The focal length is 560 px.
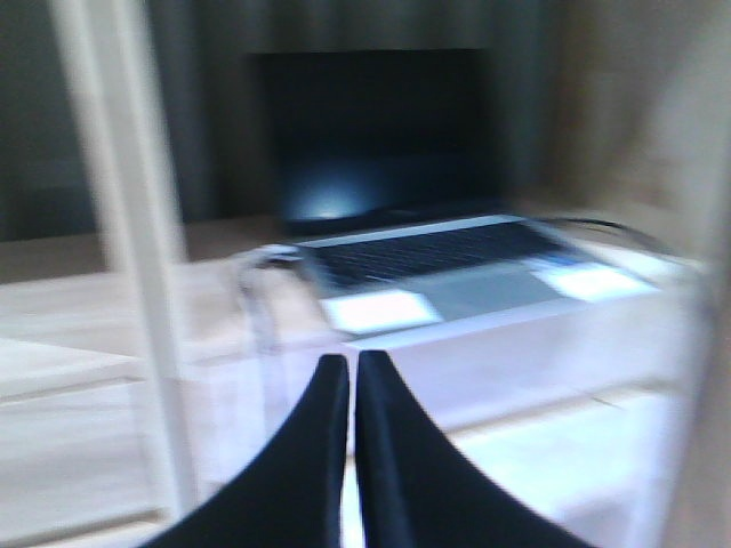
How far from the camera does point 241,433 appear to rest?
0.488 m

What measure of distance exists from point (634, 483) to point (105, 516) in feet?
1.928

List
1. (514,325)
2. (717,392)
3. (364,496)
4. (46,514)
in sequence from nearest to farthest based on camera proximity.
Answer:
(364,496) → (46,514) → (514,325) → (717,392)

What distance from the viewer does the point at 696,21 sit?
0.611 m

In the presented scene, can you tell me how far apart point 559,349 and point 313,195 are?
0.317 m

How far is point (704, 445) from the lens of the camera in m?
0.693

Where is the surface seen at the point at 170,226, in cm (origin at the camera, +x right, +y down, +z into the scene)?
(-13.0, -1.7, 41.2)

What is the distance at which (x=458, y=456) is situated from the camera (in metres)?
0.079

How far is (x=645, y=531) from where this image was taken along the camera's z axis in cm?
73.2

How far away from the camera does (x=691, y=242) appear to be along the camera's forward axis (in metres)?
0.657

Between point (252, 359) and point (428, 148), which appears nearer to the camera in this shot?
point (252, 359)

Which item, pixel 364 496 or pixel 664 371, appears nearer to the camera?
pixel 364 496

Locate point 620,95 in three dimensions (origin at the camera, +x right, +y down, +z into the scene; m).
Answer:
(0.344, -0.198, 0.728)

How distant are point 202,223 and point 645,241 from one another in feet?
1.844

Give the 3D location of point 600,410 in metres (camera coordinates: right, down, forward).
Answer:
(0.274, 0.176, 0.628)

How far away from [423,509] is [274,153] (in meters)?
0.629

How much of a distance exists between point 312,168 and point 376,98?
0.117 meters

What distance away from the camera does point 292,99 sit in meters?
0.680

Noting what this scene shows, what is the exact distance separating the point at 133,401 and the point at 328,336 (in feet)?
0.531

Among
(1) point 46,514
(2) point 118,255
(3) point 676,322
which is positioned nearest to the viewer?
(2) point 118,255

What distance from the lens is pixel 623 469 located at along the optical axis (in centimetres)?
67.4

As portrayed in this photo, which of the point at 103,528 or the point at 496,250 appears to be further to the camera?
the point at 496,250

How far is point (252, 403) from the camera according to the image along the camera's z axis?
48.3 centimetres
